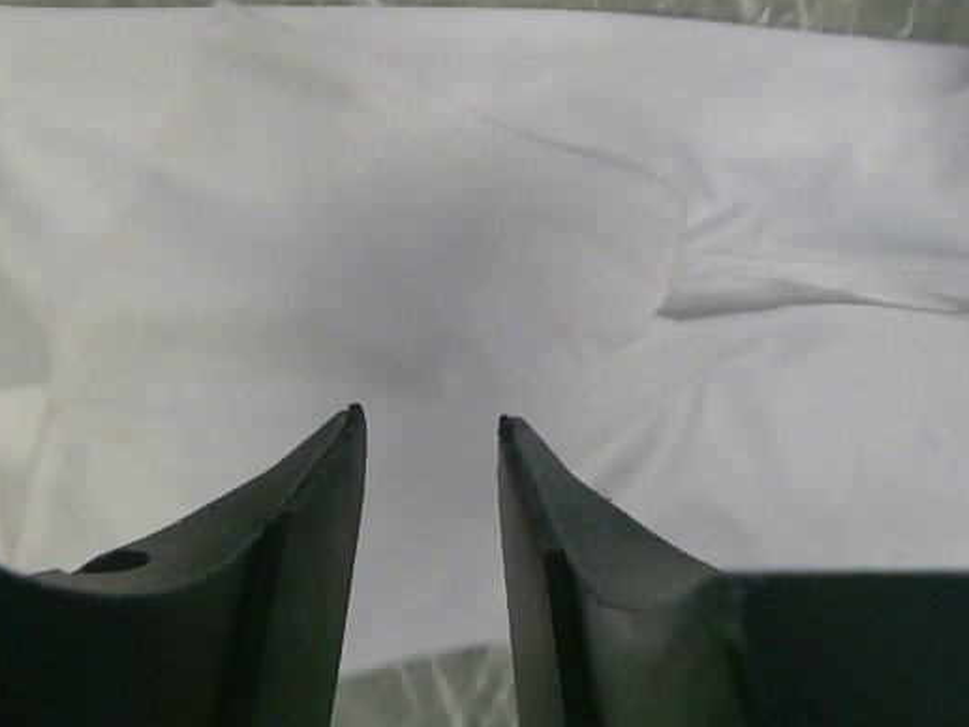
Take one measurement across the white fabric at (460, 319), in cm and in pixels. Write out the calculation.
True span: about 22.1 cm
Edges: (455, 645), (466, 12)
Apparent span = sqrt((466 - 455)^2 + (645 - 12)^2) = 633 px
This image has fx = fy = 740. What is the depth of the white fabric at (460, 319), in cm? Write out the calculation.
Distance from the camera = focal length * true span / apparent span = 740 * 22.1 / 633 = 25.8 cm
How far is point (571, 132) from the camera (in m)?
0.259
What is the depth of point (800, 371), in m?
0.291
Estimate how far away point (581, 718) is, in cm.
6.0
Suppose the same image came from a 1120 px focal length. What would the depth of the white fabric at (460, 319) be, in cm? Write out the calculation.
Distance from the camera = focal length * true span / apparent span = 1120 * 22.1 / 633 = 39.1 cm
